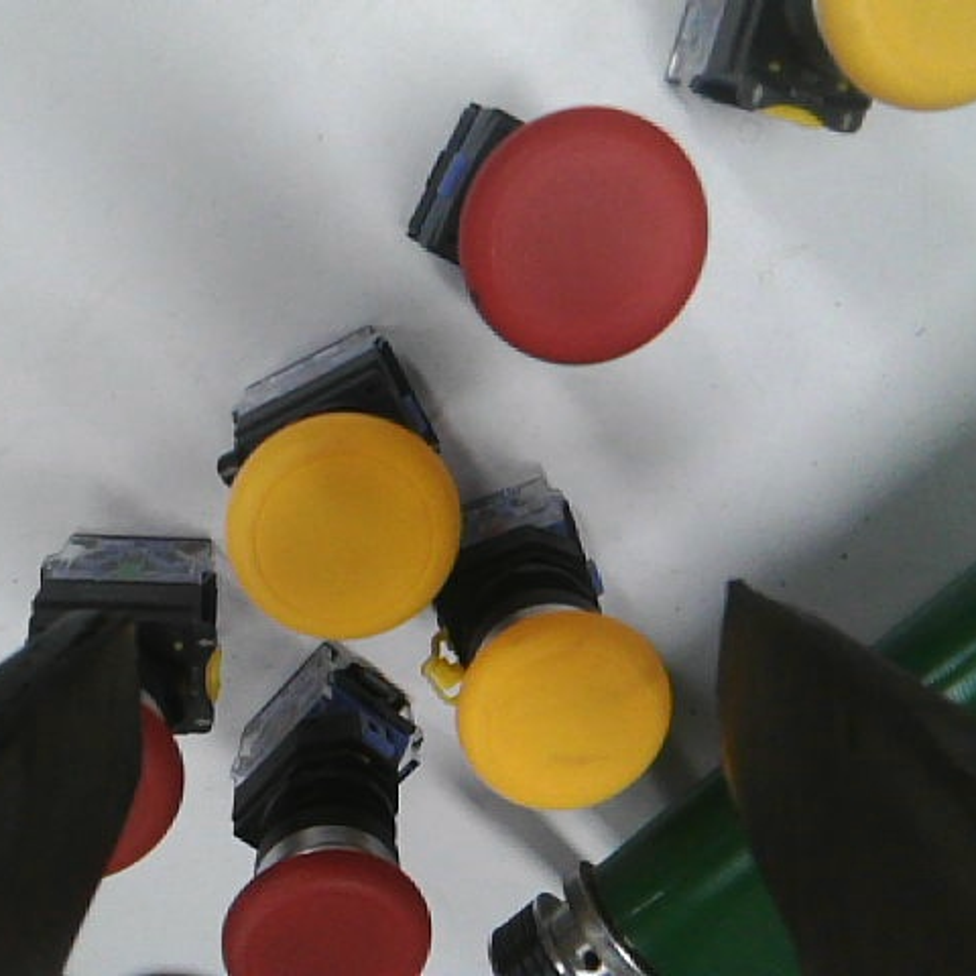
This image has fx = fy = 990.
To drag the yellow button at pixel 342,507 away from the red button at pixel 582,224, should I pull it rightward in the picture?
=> no
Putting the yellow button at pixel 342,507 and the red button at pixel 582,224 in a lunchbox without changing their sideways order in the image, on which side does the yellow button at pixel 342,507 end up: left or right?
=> left
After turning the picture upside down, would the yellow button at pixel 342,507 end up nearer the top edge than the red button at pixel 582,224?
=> yes
